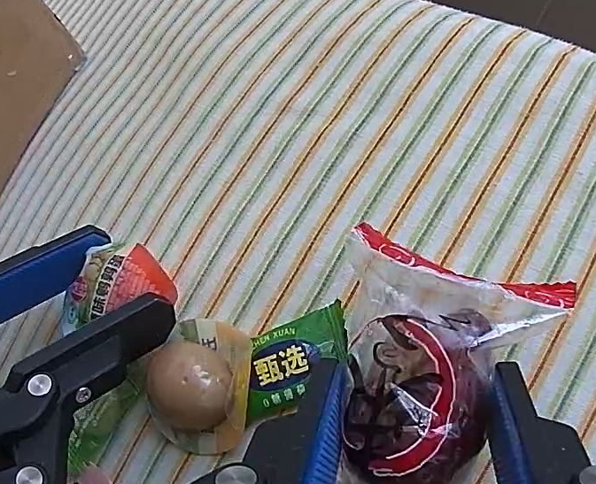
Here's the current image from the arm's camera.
- distance camera the surface at (146, 266)
Tell me briefly.
- About 0.163 m.
- Estimate how far from the lens the surface at (291, 361) is. Tell me briefly.
- The surface at (291, 361) sits about 0.147 m away.
- How far into the scene is the surface at (404, 13), counting from the camera? Tell me briefly.
- Close to 0.186 m.
- Between the surface at (344, 461) and the surface at (220, 229), which is nearer the lens? Tell me briefly.
- The surface at (344, 461) is nearer.
- How far is the surface at (220, 229) located from the surface at (554, 102)? Tell me briefly.
- ~0.114 m
- From this vantage point, how far off is the surface at (554, 102)? Tell me briefly.
- Roughly 0.152 m.
- Tell me the distance from the viewpoint to the surface at (493, 194). Tell me briefly.
- It's 0.150 m away.
